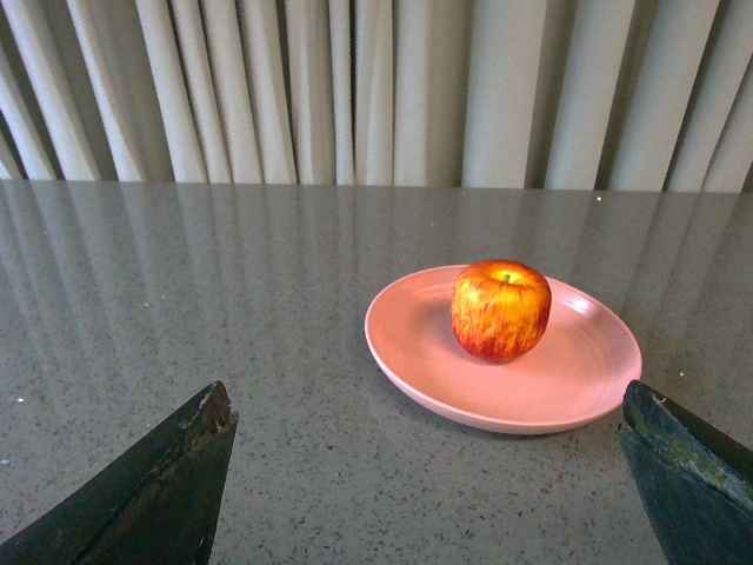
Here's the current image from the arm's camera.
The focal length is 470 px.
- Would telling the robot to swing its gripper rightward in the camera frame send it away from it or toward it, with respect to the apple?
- Toward it
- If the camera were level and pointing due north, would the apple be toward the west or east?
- East
